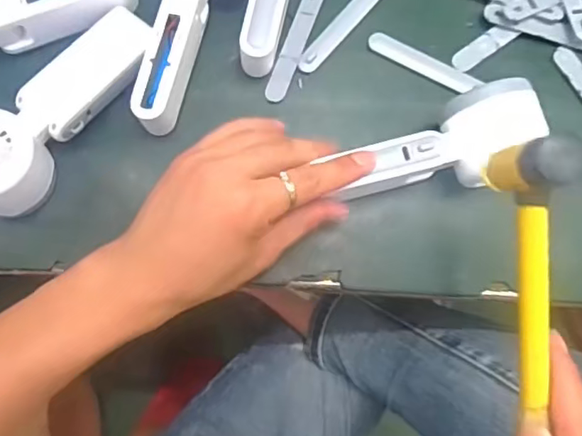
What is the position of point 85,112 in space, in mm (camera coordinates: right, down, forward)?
(-137, -70, 361)

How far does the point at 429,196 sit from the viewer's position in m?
0.383

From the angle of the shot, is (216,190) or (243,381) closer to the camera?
(216,190)

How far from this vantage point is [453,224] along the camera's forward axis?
0.378 meters

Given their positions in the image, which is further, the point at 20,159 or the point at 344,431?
the point at 344,431

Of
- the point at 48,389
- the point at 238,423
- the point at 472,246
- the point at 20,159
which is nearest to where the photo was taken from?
the point at 48,389

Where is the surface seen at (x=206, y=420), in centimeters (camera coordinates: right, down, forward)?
(-7.5, 17.9, 48.6)

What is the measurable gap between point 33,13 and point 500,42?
12.85 inches

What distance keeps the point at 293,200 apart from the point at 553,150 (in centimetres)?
12.9

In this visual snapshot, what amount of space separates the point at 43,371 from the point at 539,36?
393 millimetres

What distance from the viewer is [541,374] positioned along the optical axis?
0.898 feet

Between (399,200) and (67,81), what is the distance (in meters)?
0.238

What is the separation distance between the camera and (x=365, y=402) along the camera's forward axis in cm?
54.0

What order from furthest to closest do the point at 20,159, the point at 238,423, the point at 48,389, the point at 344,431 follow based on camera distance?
the point at 344,431 → the point at 238,423 → the point at 20,159 → the point at 48,389

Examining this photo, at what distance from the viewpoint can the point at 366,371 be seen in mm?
486

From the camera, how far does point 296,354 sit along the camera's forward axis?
53.7 centimetres

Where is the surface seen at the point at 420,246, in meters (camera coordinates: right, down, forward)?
(0.086, 0.019, 0.380)

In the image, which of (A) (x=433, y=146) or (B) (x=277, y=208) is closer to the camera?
(B) (x=277, y=208)

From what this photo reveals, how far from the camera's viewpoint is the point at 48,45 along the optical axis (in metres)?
0.392

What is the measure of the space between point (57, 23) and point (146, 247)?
191 millimetres

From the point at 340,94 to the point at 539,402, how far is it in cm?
23.6

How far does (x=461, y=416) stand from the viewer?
1.402 feet

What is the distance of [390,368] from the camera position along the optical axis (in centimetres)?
47.0
